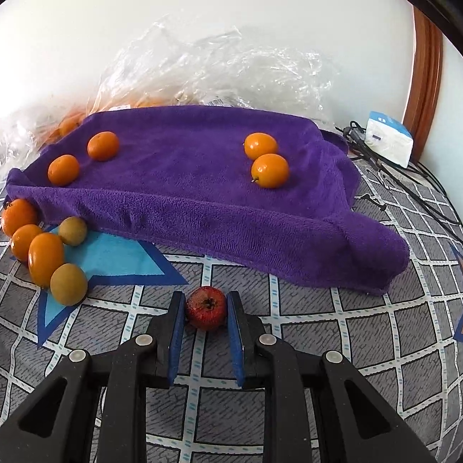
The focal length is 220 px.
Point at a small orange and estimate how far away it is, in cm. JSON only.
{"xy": [269, 169], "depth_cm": 16.9}
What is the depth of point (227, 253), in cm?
13.8
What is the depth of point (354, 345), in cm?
9.7
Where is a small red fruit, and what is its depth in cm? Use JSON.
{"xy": [206, 306], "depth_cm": 10.7}
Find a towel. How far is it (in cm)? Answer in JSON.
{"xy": [176, 185], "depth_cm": 19.2}
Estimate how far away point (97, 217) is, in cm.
15.2
